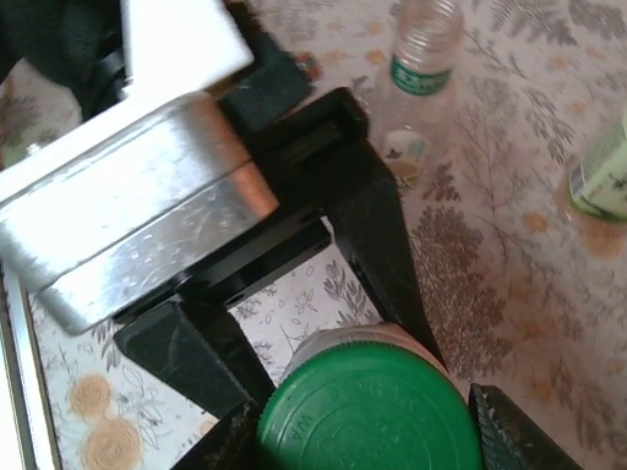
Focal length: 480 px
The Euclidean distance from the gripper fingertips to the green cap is 1.8 cm.
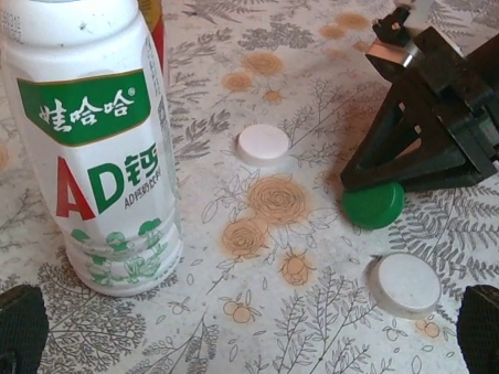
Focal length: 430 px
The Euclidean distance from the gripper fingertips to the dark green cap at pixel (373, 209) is 20.1 cm.
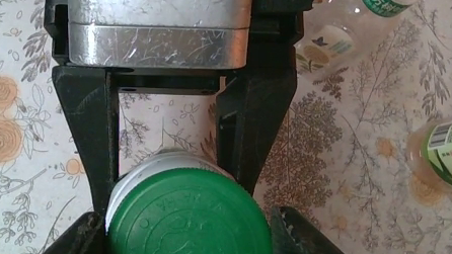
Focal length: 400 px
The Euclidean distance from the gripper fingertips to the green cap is 0.9 cm.
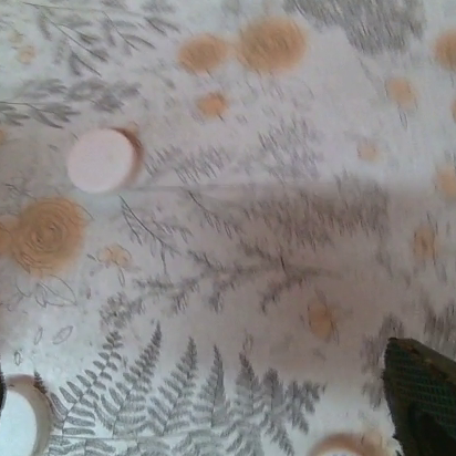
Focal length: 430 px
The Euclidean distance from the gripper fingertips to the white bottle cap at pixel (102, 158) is 16.4 cm.
